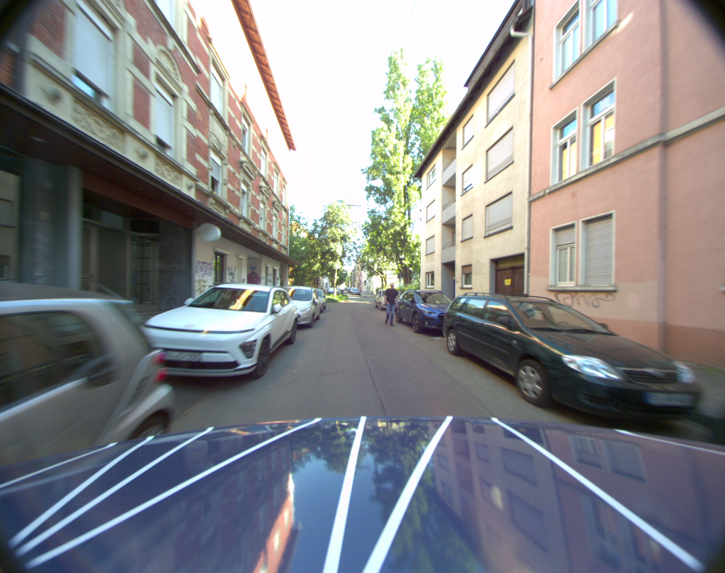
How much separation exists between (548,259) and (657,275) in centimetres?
303

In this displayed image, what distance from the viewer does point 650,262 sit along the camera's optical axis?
18.6ft

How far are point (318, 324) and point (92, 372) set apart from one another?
9779 millimetres

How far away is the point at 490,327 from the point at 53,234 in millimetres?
7670

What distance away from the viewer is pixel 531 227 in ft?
31.3

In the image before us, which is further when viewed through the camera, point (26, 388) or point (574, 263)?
point (574, 263)

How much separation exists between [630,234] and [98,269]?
13393 millimetres

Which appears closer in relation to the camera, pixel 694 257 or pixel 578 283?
pixel 694 257

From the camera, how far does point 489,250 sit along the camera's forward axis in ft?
39.8

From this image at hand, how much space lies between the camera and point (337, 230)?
27.4m

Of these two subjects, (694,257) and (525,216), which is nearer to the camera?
(694,257)

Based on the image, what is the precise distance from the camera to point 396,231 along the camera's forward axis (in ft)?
112

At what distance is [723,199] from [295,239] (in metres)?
29.4

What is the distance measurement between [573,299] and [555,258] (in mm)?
1514

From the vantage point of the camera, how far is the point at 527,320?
4.99m

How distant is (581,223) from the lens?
24.0 ft

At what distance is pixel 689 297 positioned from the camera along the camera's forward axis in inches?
202

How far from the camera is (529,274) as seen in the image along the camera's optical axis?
9.56m

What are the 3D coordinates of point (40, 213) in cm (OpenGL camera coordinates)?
(-521, 121, -410)

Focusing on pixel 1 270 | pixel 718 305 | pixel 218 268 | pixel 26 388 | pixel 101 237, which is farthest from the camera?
pixel 218 268

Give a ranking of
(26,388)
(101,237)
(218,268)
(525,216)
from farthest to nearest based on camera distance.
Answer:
(218,268) > (525,216) > (101,237) > (26,388)

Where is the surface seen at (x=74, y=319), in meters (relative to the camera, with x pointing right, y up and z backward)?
(-2.03, -0.21, -1.79)

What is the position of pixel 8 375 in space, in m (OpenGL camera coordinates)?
(-1.94, -0.47, -1.39)
